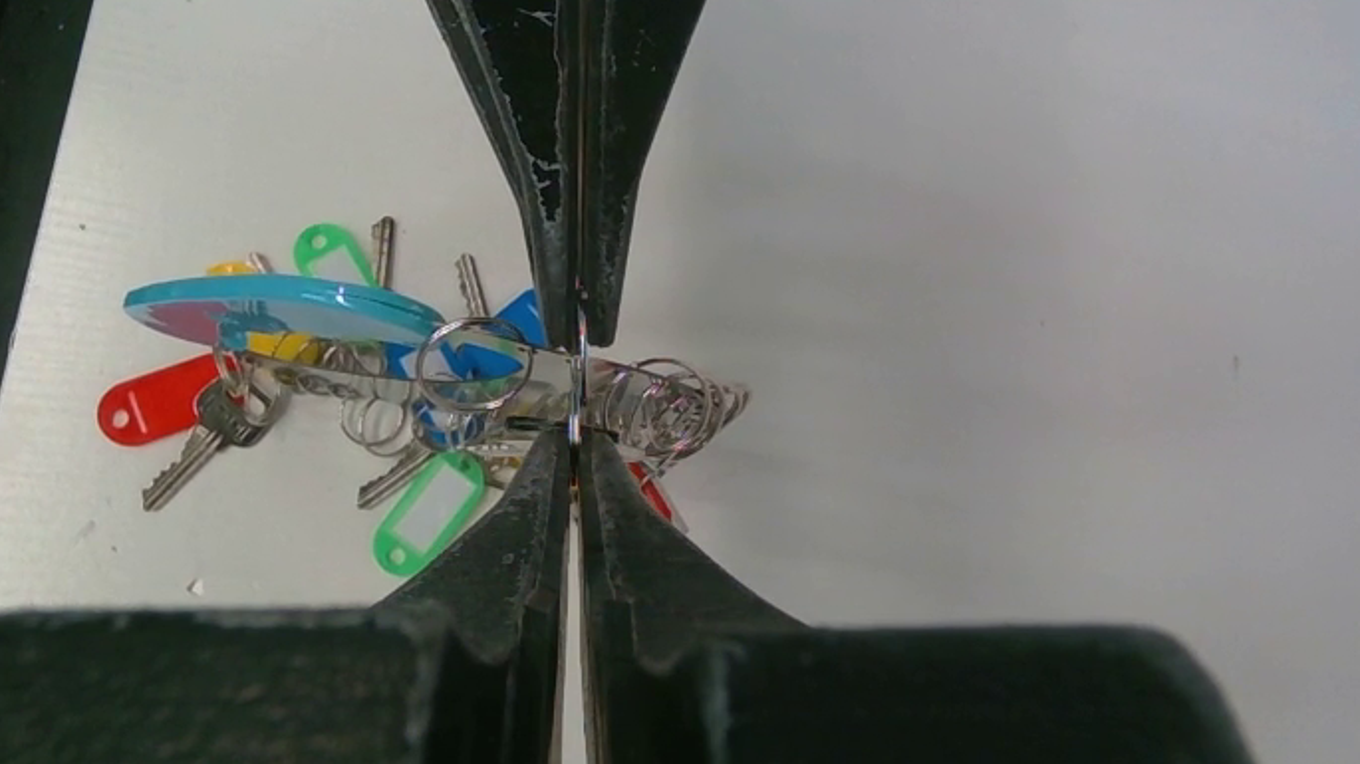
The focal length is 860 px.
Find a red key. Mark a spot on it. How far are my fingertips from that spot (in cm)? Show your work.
Where the fingertips would meet: pixel (572, 450), depth ≈ 14.9 cm
Red key: pixel (145, 409), depth ≈ 28.6 cm
Forward = object depth - fingertip depth = 28.6 - 14.9 = 13.7 cm
Right of the fingertips ≈ -14.5 cm
Down from the fingertips ≈ 0.2 cm
Total distance = √(forward² + right² + down²) = √(13.7² + (-14.5)² + 0.2²) = 19.9 cm
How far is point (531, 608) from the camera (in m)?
0.077
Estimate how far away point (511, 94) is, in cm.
12.7
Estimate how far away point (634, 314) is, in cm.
34.2
